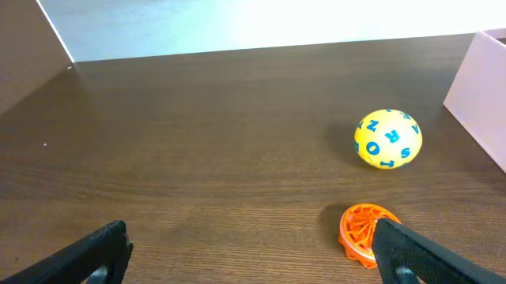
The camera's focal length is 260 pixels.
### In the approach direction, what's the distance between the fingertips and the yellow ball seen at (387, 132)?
Looks like 0.162 m.

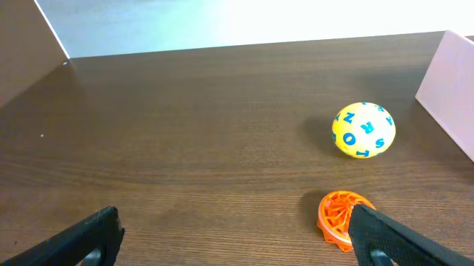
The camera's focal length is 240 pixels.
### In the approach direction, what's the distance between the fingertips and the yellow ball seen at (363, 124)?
Looks like 0.162 m.

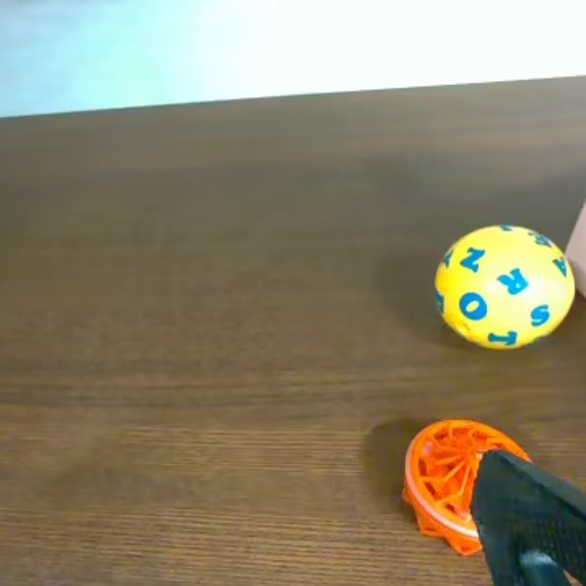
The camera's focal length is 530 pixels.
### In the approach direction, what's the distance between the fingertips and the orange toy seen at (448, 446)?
Looks like 0.103 m.

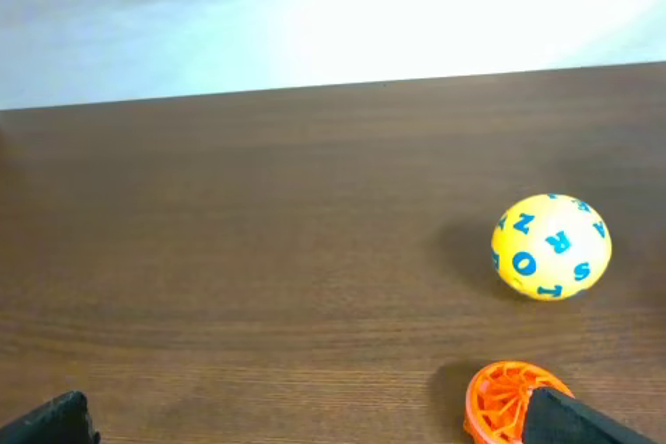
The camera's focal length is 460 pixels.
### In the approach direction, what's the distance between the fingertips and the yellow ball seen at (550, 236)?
Looks like 0.162 m.

